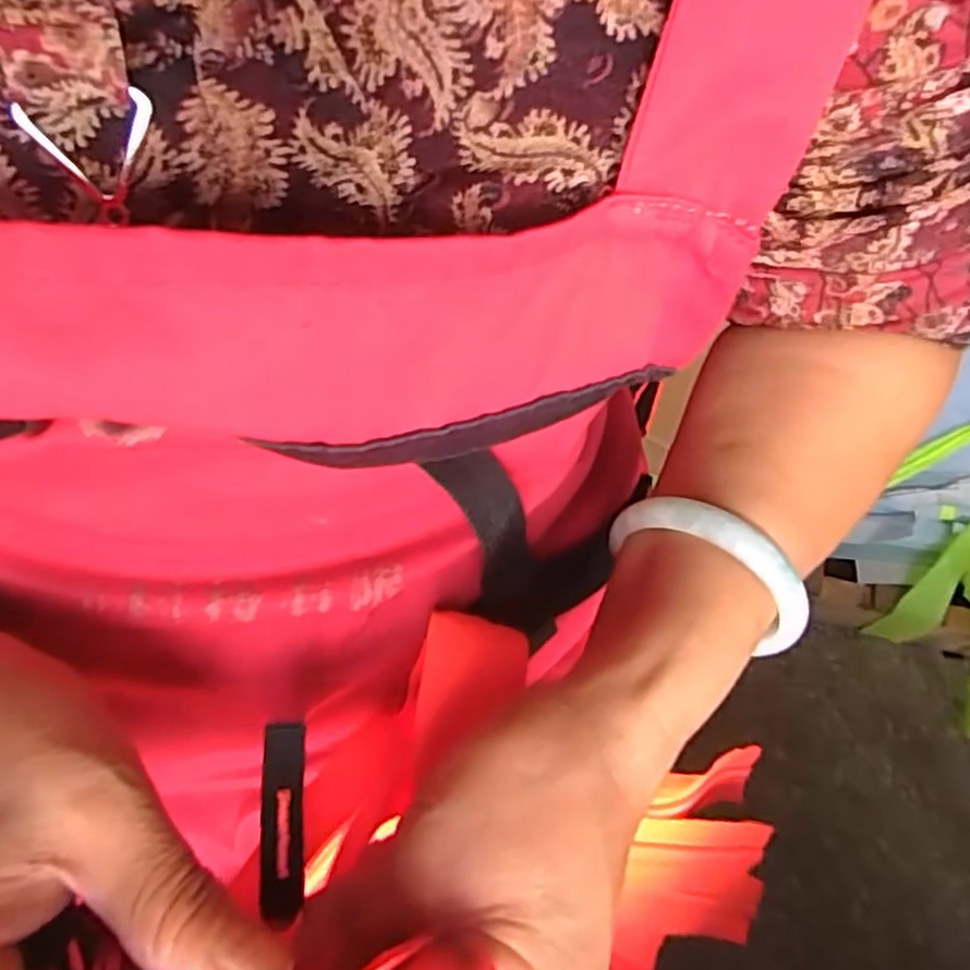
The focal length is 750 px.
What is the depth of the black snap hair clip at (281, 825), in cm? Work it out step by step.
Edges: (283, 722), (280, 928)
Real size ≈ 5.5 cm
Size in pixels = sqrt((283 - 280)^2 + (928 - 722)^2) = 206 px
Depth = focal length * real size / size in pixels = 750 * 5.5 / 206 = 20.0 cm
